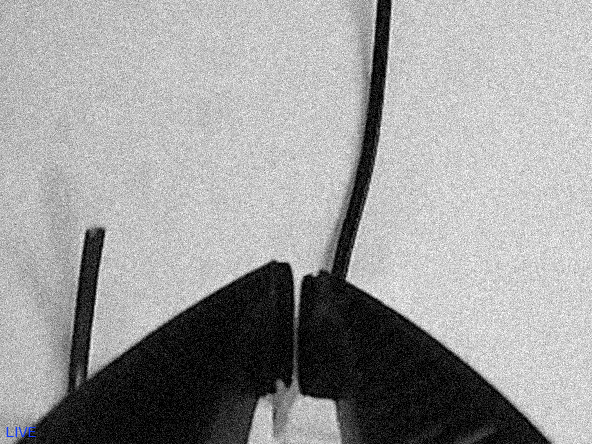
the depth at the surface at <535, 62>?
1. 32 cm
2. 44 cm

1.

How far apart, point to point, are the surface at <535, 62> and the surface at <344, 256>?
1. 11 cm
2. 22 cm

1.

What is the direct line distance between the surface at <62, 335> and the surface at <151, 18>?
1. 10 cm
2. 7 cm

1.

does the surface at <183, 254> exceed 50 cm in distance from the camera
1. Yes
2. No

2.

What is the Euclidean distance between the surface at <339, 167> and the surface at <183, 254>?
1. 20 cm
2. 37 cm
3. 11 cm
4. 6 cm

4.

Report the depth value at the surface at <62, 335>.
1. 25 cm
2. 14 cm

1.

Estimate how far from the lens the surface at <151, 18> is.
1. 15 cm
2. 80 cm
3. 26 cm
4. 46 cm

3.

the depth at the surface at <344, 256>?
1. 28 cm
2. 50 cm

1.

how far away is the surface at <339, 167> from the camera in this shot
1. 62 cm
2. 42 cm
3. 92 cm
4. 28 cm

4.

